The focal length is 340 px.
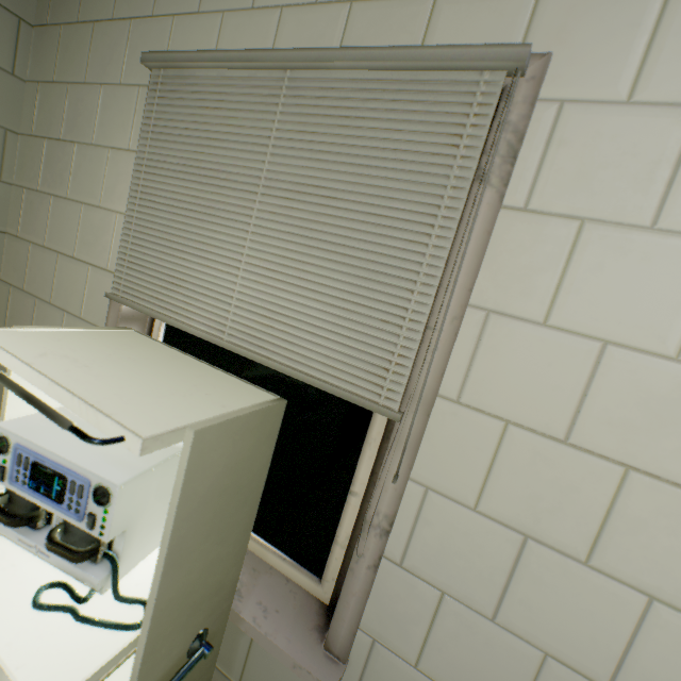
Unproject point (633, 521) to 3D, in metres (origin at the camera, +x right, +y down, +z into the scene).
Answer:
(0.64, 0.40, 0.75)

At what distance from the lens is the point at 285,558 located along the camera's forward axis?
1257 millimetres

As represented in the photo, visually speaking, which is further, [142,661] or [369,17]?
[369,17]

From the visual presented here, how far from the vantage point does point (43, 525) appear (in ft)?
2.37

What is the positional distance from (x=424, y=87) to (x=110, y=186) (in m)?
1.32

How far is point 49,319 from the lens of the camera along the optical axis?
165 centimetres

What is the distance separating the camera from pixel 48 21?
1.60m

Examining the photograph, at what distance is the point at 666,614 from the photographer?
728 millimetres

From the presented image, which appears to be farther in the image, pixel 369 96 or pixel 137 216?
pixel 137 216

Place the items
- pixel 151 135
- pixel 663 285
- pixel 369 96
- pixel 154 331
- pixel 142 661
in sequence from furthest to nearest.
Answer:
1. pixel 154 331
2. pixel 151 135
3. pixel 369 96
4. pixel 663 285
5. pixel 142 661

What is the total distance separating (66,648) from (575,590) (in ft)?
3.41

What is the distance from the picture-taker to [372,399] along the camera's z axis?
3.09 feet

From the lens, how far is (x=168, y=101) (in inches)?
48.7

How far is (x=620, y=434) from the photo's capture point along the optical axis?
2.47ft

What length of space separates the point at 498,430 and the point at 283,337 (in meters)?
0.65

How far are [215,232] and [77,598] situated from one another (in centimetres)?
100

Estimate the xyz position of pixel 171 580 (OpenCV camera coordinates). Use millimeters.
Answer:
(-314, 447, 634)

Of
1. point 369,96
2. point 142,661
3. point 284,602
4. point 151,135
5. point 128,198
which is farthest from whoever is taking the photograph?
point 128,198

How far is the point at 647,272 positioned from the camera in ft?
2.39

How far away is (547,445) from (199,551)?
0.81 meters

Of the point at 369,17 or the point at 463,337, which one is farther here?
the point at 369,17

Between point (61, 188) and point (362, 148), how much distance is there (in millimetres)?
1520

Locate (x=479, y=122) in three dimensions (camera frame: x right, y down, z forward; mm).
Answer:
(334, -523, 818)
